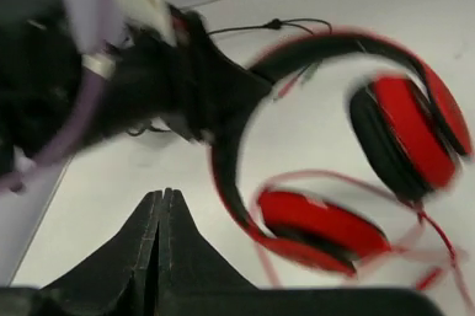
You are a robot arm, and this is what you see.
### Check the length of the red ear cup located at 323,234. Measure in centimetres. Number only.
7.7

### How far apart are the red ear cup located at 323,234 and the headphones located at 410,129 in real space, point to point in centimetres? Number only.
8.1

